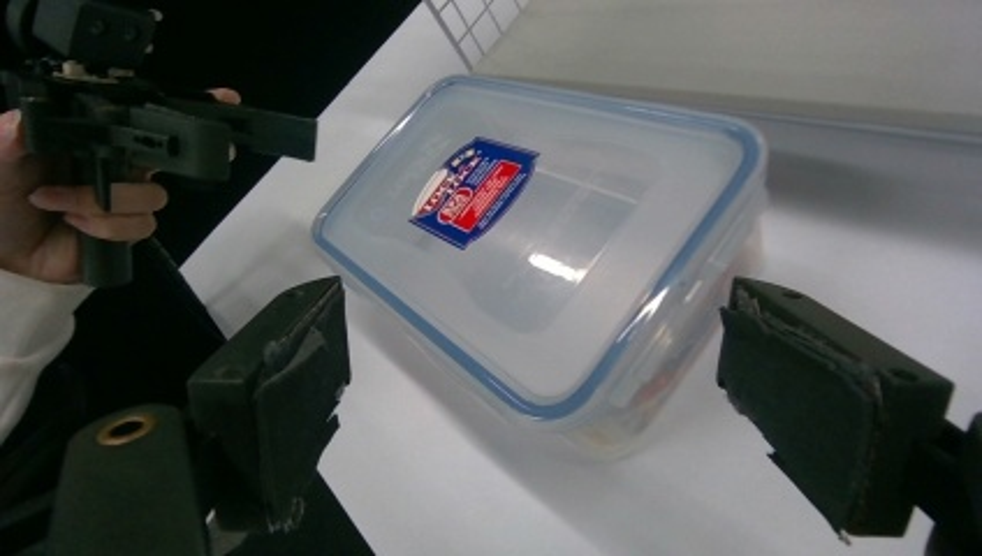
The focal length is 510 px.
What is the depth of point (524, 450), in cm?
21.7
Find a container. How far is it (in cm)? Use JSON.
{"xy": [536, 223], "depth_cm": 18.5}
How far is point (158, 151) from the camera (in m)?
0.206
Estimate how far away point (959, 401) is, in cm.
15.5
